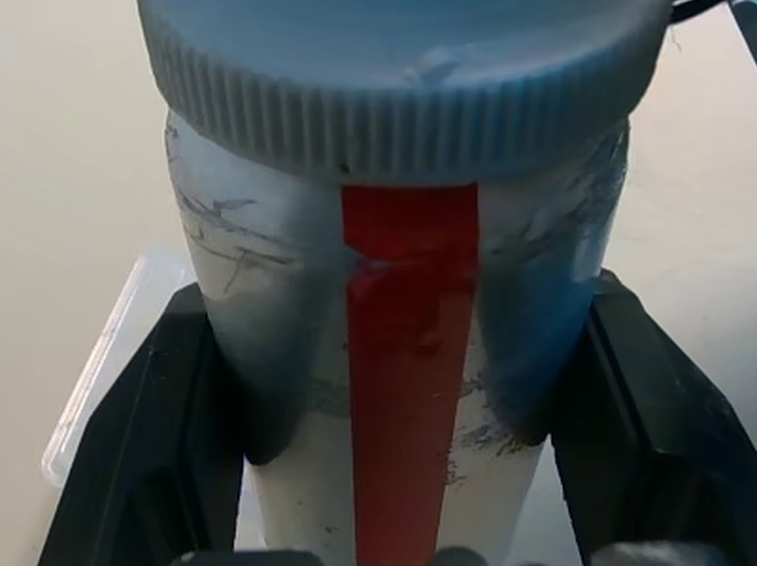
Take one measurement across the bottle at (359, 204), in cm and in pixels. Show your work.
True size ≈ 4.9 cm
Endpoints: (168, 152), (598, 270)
Apparent size = sqrt((598 - 168)^2 + (270 - 152)^2) = 446 px
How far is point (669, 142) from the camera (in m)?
0.369
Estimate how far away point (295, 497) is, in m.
0.104
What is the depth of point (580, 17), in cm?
6.3
